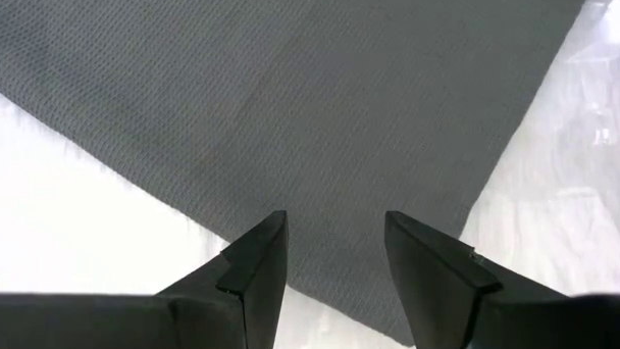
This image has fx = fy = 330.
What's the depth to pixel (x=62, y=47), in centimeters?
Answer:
It's 21.2 centimeters away.
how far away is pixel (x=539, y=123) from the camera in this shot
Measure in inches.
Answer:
I'd estimate 8.7 inches.
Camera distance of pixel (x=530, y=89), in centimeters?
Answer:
About 22.5 centimeters.
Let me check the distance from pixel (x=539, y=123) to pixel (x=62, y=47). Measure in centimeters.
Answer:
Roughly 32.0 centimeters in a straight line.
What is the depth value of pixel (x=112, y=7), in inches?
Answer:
That's 8.7 inches.
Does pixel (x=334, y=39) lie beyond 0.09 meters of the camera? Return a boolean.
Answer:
true
